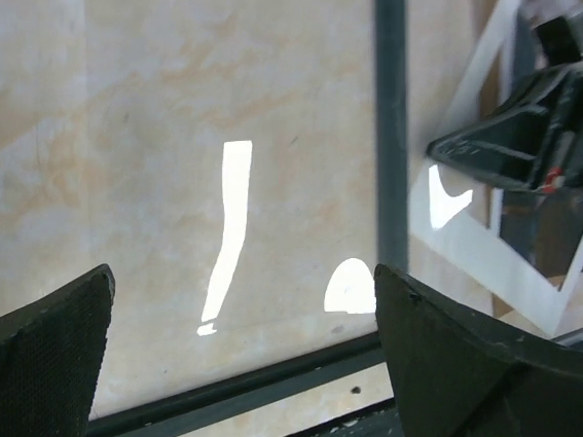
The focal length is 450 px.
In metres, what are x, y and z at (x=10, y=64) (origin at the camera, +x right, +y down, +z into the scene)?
(-0.149, -0.082, 0.221)

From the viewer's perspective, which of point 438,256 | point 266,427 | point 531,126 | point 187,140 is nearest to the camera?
point 187,140

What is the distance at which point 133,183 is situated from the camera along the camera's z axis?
26.4 centimetres

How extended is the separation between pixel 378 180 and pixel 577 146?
148 mm

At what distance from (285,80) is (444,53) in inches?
6.69

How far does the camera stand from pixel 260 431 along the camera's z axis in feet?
1.098

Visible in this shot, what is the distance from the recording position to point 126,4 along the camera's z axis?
0.251 meters

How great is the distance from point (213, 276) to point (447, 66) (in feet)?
0.917

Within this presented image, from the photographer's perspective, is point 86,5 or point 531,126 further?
point 531,126

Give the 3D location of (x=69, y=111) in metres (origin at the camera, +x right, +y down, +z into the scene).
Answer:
(-0.126, -0.061, 0.239)

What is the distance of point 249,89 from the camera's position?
0.302m

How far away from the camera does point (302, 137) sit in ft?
1.083

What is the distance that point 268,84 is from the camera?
310 millimetres

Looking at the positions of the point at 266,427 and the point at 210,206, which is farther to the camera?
the point at 266,427

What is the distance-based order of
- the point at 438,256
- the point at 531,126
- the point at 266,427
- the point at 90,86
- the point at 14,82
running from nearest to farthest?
the point at 14,82
the point at 90,86
the point at 266,427
the point at 531,126
the point at 438,256

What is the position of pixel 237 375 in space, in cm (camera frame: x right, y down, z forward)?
(-4.0, 11.4, 31.9)

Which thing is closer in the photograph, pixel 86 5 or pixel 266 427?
pixel 86 5

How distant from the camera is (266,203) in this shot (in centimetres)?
31.9

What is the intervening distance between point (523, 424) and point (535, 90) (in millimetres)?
370

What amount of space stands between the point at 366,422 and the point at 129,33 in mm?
359

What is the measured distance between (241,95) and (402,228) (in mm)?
187

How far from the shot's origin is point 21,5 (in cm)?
22.1

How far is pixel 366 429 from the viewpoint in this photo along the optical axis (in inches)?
15.59
